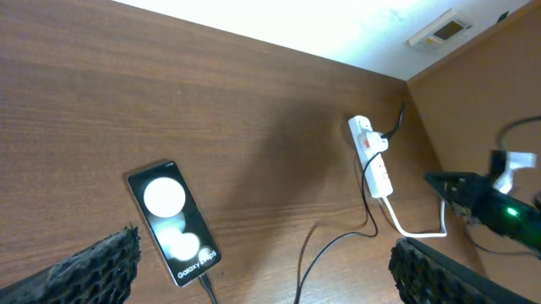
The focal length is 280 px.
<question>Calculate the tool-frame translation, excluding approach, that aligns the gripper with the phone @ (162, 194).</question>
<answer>Left by 15.2cm; down by 15.0cm.</answer>
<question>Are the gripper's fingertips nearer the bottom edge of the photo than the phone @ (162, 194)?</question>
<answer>Yes.</answer>
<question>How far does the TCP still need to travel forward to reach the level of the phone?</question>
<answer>24.7cm.</answer>
